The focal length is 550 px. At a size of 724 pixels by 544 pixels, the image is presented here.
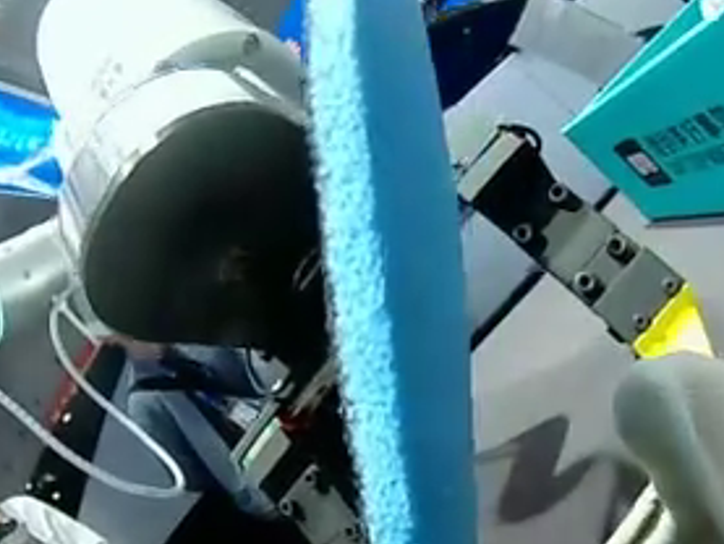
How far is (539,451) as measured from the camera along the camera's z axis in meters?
0.388

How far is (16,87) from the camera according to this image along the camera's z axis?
16.350ft

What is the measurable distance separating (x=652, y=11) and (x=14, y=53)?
5.621m

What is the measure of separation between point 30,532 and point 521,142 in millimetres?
1539

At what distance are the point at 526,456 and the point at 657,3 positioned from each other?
2.927m

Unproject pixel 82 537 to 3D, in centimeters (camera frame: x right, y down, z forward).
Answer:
(-77.4, 65.6, 122.0)

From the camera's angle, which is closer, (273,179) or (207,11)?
(273,179)

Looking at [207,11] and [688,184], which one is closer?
[207,11]

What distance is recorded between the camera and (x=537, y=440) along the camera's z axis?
0.404 metres

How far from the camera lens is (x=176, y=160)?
0.114 metres

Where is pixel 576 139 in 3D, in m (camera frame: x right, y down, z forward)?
(0.221, -0.148, 0.550)

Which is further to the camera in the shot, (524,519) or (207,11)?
(524,519)

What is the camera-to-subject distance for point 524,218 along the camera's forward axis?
0.141m

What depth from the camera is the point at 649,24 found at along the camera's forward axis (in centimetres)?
241.3

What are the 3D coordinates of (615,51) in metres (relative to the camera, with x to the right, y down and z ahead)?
(0.312, -0.301, 0.628)

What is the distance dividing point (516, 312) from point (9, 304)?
2.222 feet

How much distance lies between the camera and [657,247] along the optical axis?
49.4 cm

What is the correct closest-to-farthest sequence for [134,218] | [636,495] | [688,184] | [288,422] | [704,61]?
[134,218], [288,422], [636,495], [704,61], [688,184]

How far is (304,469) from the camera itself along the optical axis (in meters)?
0.164

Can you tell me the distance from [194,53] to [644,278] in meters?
0.166

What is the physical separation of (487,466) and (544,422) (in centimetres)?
6.7

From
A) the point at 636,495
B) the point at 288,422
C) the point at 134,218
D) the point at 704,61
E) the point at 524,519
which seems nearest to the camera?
the point at 134,218

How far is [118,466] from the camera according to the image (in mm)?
2630
